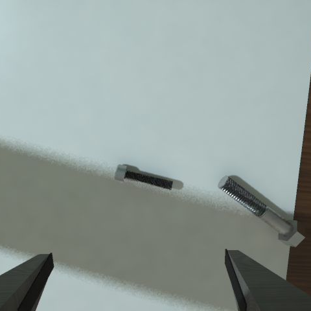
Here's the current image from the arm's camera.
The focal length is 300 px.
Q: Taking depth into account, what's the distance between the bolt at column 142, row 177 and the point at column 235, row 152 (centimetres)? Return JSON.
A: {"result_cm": 7.5}
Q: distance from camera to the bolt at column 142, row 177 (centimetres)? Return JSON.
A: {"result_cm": 22.9}
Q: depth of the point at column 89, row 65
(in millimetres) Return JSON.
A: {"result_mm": 217}
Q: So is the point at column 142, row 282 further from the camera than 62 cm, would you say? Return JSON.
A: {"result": false}
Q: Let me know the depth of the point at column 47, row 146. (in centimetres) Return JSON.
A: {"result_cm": 23.4}
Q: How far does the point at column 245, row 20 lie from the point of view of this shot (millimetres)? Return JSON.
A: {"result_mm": 206}
